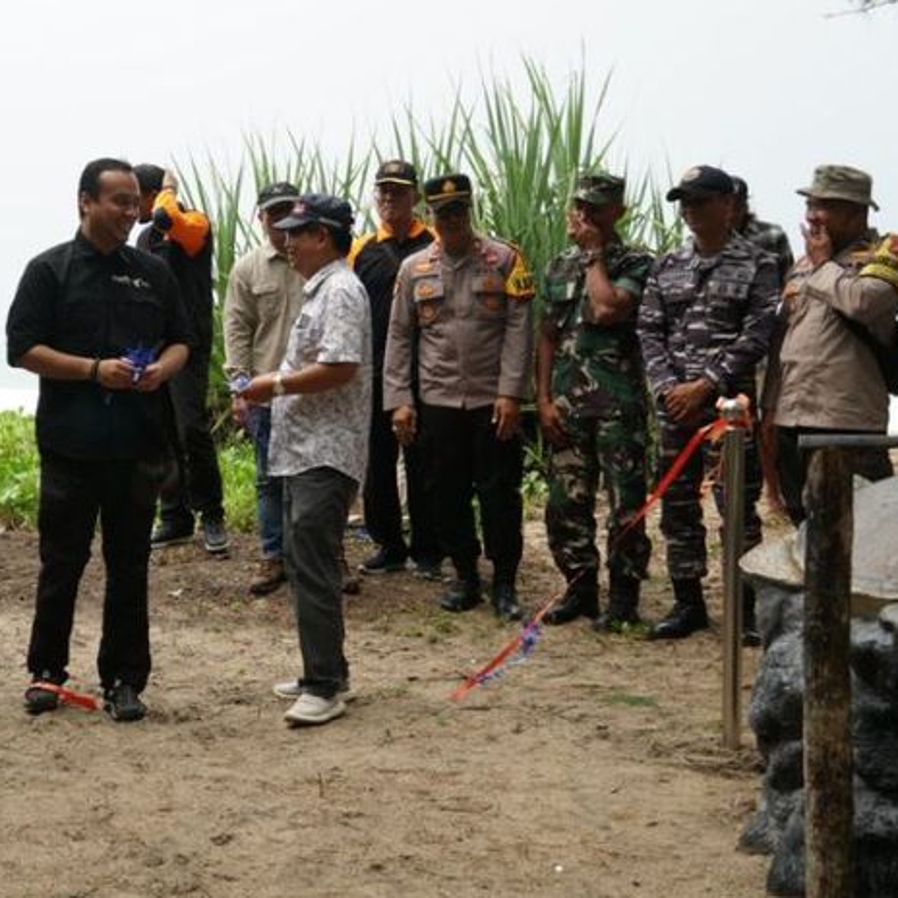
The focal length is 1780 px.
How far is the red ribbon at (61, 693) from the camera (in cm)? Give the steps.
Endpoints: (31, 683), (101, 706)
Actual size ~ 25.8 cm
Apparent size = sqrt((101 - 31)**2 + (706 - 683)**2) = 74 px
Depth = focal length * actual size / apparent size = 1780 * 25.8 / 74 = 620.6 cm
